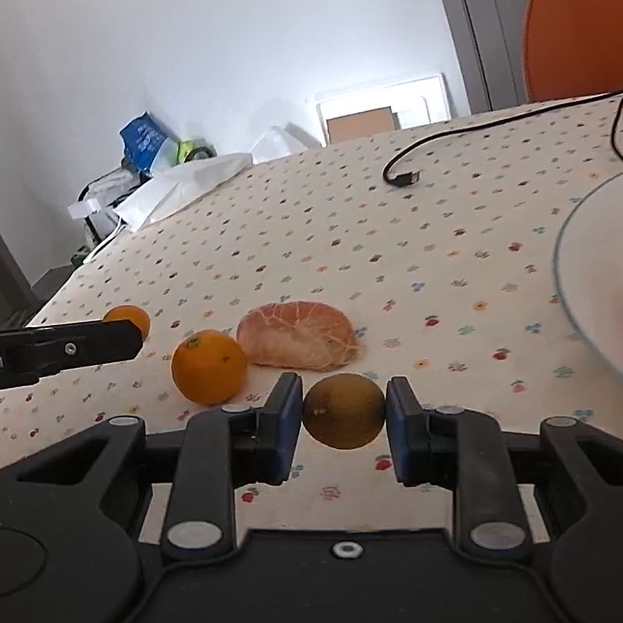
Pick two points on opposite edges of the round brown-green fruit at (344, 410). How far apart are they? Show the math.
True size ≈ 2.0 cm
Edge pixels: (344, 373), (344, 450)
Size in the image = 450 − 373 = 77 px
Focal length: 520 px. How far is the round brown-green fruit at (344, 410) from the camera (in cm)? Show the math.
Depth = focal length × true size ÷ size in the image = 520 × 2.0 ÷ 77 = 13.5 cm
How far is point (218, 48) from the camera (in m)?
1.776
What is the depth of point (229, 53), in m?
1.780
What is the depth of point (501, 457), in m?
0.078
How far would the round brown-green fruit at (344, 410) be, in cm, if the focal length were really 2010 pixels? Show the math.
Depth = focal length × true size ÷ size in the image = 2010 × 2.0 ÷ 77 = 52.2 cm
